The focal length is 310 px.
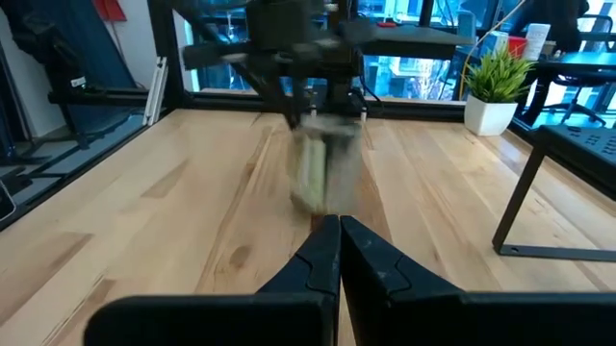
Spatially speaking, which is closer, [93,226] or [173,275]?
[173,275]

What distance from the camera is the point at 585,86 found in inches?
122.53

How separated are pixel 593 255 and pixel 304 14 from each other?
14.44 inches

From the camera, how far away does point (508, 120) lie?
0.600 meters

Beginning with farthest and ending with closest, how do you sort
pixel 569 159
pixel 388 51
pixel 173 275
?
pixel 388 51
pixel 173 275
pixel 569 159

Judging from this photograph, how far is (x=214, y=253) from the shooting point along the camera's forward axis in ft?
0.988

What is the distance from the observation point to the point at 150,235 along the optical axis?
31.8 cm

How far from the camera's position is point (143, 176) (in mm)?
425

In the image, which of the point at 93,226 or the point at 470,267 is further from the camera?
the point at 93,226

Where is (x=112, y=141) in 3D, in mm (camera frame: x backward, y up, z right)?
(-520, 55, -339)

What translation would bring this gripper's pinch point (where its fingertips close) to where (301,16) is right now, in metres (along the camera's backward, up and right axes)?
(-0.128, 0.139, -0.020)

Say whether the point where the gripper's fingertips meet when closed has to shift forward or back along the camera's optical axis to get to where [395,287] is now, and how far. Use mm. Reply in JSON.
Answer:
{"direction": "back", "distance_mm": 50}

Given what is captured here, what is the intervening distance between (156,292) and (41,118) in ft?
9.934

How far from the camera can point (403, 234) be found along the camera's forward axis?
0.338m

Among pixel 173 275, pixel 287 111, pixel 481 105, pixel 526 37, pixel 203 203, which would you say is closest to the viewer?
pixel 173 275

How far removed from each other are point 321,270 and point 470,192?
41.3cm

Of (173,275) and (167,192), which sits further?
(167,192)

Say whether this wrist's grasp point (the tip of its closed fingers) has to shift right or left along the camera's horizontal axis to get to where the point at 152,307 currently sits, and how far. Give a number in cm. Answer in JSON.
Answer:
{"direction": "left", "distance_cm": 2.8}

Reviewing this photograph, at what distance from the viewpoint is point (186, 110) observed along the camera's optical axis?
2.247 feet

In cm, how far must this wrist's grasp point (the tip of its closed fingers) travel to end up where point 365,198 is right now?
29.6

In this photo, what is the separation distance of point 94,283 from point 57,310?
30 mm

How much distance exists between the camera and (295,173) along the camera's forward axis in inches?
13.41

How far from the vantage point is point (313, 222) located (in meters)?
0.350

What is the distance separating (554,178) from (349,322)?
423 mm

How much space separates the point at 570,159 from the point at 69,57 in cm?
89.0

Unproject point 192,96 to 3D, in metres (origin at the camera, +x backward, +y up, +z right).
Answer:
(-0.699, 0.175, -0.274)

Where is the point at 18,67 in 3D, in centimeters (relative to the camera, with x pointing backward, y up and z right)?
(-223.9, 77.3, -213.9)
